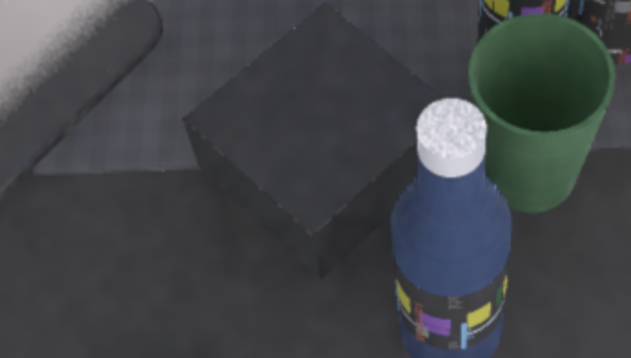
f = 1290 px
depth reading for the cup at (538,94) (mm) = 772
larger camera distance the surface at (455,4) or the surface at (411,242) = surface at (455,4)
closer to viewer the surface at (154,30) vs the surface at (478,101) = surface at (478,101)
